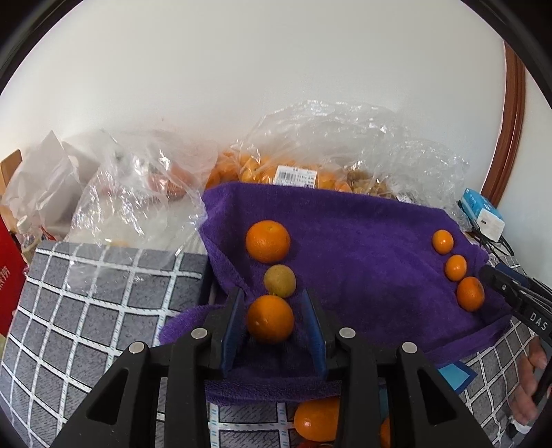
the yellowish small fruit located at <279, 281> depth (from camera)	15.4 centimeters
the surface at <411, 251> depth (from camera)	22.3 centimeters
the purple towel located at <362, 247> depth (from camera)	21.9 centimeters
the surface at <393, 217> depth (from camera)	25.4 centimeters
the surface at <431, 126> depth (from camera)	31.6 centimeters
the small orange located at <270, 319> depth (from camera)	12.2 centimeters
